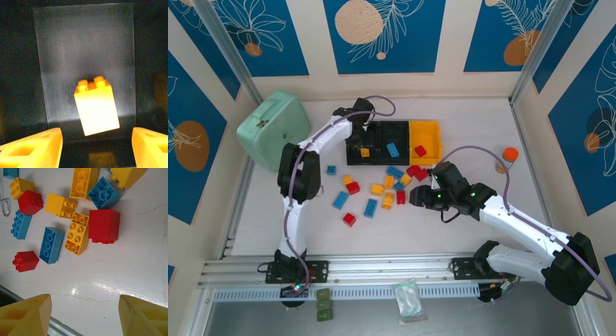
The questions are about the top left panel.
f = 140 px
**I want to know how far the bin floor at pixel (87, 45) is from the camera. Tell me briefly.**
About 13.9 centimetres.

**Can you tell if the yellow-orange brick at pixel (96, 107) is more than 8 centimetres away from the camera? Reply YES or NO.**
YES

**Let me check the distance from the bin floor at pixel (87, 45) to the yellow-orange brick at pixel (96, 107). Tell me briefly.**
It comes to 6.3 centimetres.

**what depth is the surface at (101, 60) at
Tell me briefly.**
14.1 centimetres or so.

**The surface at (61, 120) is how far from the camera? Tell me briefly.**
I'd say 15.2 centimetres.

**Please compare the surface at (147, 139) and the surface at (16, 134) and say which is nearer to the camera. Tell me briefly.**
It looks like the surface at (147, 139) is nearer.

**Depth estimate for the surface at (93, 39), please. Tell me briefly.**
About 13.8 centimetres.

